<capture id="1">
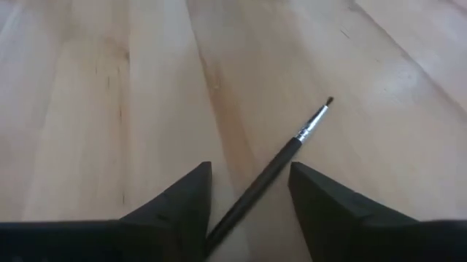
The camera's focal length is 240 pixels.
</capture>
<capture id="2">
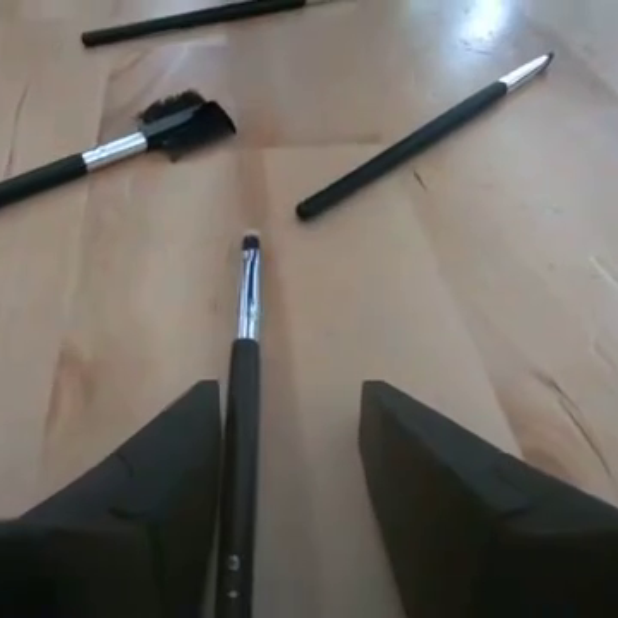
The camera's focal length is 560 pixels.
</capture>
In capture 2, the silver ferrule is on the left.
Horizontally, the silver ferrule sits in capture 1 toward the right.
